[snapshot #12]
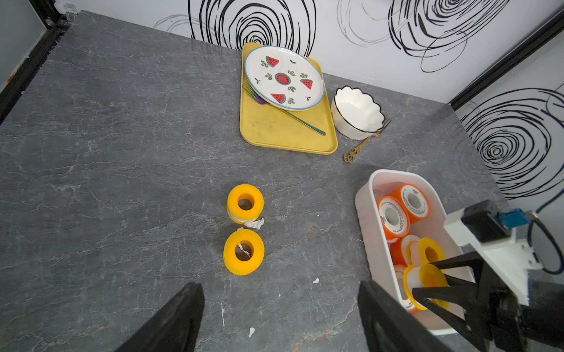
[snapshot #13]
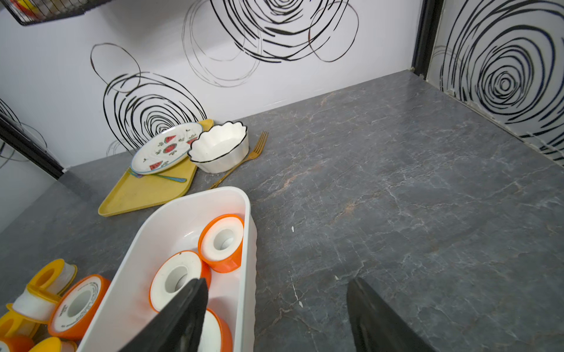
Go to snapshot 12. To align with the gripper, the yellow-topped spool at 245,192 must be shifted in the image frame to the right.
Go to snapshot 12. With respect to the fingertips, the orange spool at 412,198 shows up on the right side of the frame.
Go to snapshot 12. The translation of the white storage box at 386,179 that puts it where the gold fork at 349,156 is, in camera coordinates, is 5.4 centimeters to the left, 5.2 centimeters up and 6.0 centimeters forward.
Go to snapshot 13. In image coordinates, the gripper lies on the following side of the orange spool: right.
